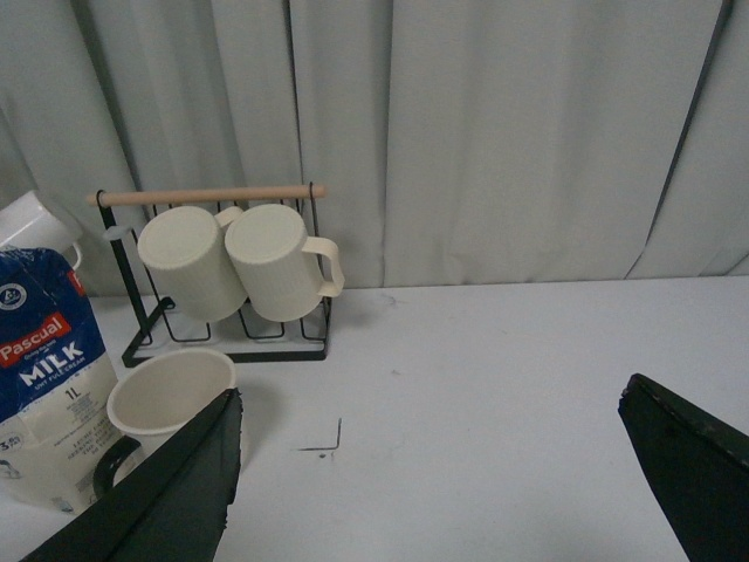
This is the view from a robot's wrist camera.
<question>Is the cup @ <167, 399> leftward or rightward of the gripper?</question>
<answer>Left</answer>
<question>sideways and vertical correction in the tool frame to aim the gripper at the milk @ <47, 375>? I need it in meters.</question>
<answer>0.218m left and 0.127m down</answer>
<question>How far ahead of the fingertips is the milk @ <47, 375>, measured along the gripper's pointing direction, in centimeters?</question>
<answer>15.0cm</answer>
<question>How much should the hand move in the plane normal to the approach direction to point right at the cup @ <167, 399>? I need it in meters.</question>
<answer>0.186m left and 0.212m down</answer>
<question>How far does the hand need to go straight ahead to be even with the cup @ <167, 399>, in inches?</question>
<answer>8.6in</answer>
